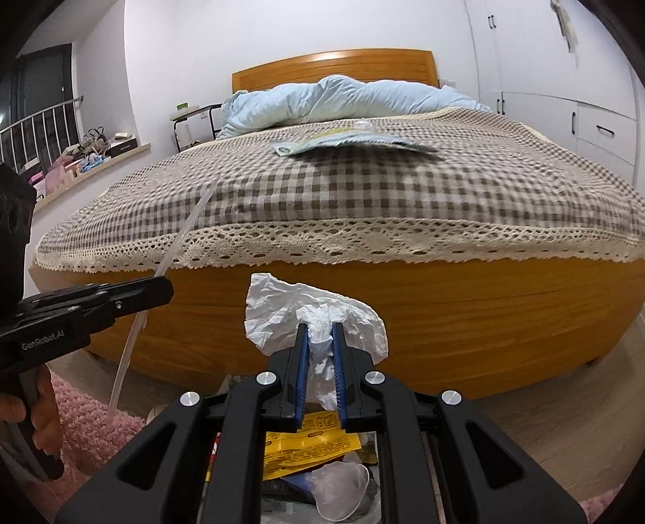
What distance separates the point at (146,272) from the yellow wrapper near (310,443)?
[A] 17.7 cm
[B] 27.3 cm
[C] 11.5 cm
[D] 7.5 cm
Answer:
[B] 27.3 cm
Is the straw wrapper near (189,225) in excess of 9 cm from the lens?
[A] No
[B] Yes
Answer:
[B] Yes
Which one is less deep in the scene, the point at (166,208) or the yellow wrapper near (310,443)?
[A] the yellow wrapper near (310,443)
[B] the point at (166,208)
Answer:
[B] the point at (166,208)
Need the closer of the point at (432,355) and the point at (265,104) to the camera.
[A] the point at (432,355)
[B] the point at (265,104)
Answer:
[A] the point at (432,355)
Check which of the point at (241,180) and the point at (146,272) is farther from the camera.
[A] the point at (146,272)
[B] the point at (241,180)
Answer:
[A] the point at (146,272)
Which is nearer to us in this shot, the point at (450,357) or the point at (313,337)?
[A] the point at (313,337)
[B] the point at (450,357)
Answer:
[A] the point at (313,337)
